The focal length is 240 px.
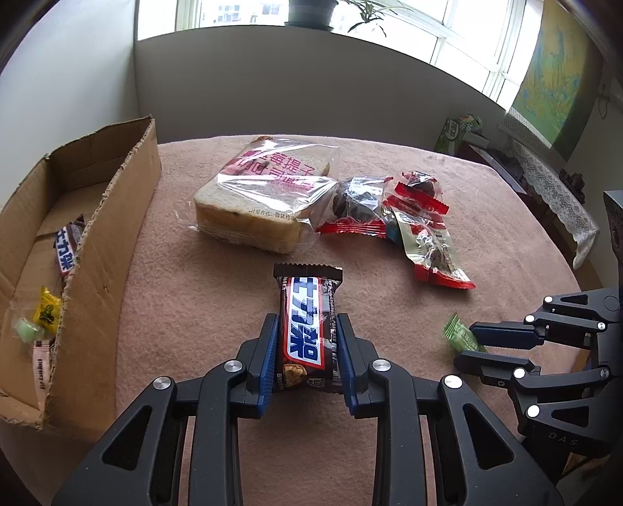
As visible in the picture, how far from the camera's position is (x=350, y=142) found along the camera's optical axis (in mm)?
310

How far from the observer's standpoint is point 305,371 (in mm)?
94

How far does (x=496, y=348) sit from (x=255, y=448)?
18.8 cm

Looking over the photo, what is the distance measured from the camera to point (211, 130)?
24.43 inches

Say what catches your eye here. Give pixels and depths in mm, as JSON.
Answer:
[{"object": "chocolate bar", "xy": [308, 323], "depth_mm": 108}, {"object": "cardboard box", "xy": [117, 218], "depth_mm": 112}]

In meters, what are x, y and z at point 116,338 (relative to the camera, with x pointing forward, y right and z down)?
(0.103, -0.114, 0.048)

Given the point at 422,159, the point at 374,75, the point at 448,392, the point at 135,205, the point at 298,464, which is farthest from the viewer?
the point at 374,75

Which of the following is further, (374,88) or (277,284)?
(374,88)

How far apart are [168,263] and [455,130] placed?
1.03 metres

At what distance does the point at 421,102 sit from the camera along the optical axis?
0.68 m

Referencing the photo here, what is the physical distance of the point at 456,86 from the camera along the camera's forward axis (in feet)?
2.02

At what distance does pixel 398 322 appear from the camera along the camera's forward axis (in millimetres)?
146

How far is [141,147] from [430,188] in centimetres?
26.2

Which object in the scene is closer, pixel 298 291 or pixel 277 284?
pixel 298 291

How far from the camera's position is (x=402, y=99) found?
66.3cm

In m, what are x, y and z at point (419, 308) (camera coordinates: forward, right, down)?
(0.155, 0.080, 0.035)

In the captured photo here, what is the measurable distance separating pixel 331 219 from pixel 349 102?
0.68 m

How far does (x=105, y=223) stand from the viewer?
9.6cm
